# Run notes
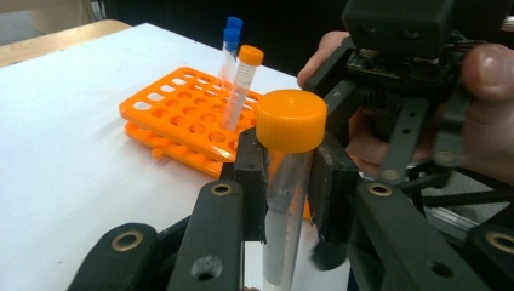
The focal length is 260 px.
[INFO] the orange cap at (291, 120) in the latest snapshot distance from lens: 8 centimeters
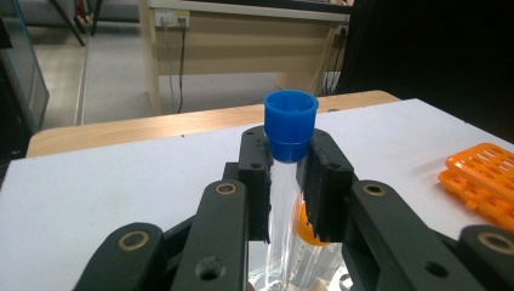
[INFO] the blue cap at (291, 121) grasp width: 2 centimeters
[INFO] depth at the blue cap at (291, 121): 9 centimeters
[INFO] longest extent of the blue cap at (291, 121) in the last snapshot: 3 centimeters
